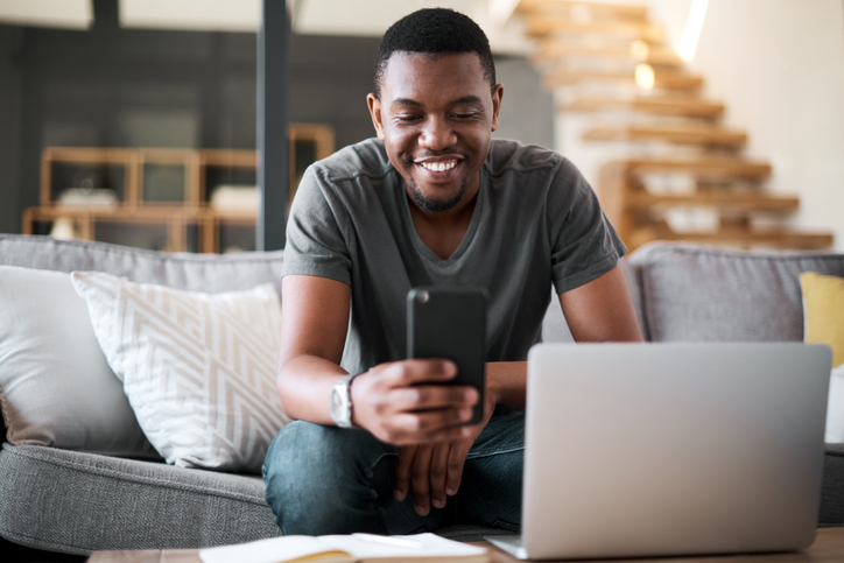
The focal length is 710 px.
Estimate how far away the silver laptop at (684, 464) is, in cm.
68.5
